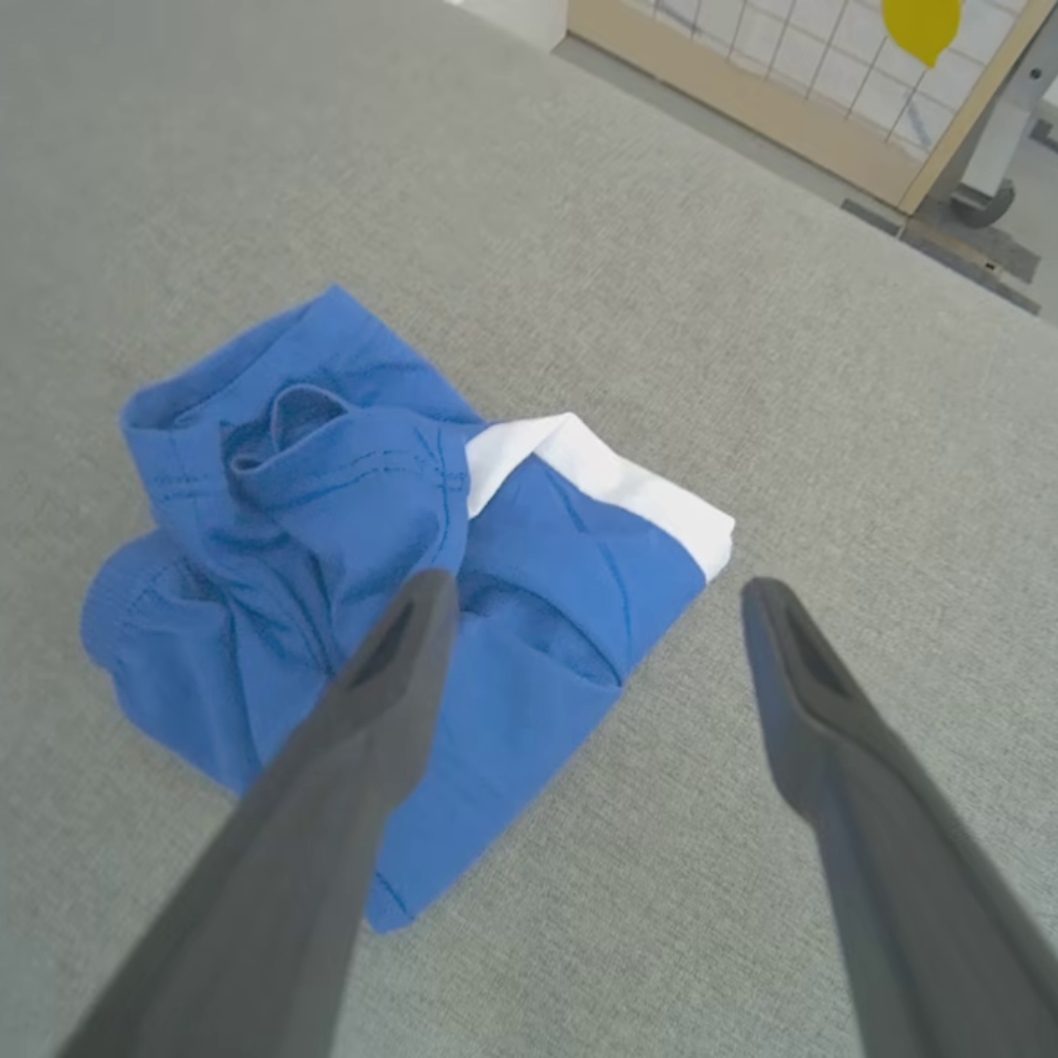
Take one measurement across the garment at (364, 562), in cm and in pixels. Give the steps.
Physical size ≈ 15.5 cm
Edge pixels: (156, 385), (577, 744)
Size in the image = √((577 - 156)² + (744 - 385)²) = 553 px
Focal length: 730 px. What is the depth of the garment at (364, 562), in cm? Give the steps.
Depth = focal length · physical size / size in the image = 730 · 15.5 / 553 = 20.5 cm
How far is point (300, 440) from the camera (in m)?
0.206
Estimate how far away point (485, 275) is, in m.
0.306
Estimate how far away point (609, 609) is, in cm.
21.6
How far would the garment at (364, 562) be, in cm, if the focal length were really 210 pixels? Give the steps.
Depth = focal length · physical size / size in the image = 210 · 15.5 / 553 = 5.9 cm
